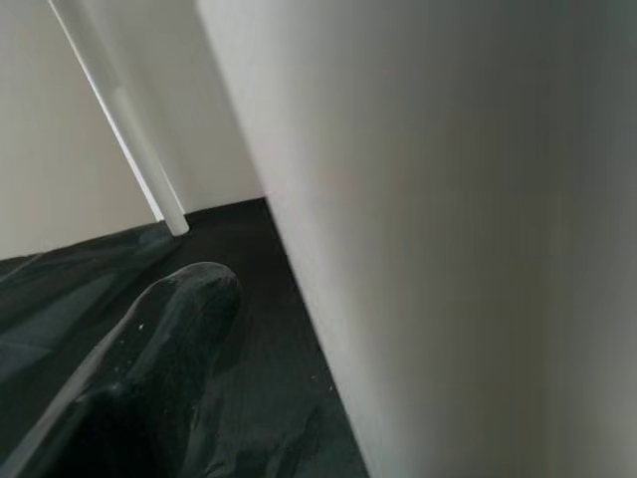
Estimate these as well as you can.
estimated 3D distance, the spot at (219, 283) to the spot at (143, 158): 586 millimetres.
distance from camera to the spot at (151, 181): 611 millimetres.
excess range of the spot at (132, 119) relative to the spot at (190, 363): 503 millimetres.
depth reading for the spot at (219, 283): 78 millimetres.
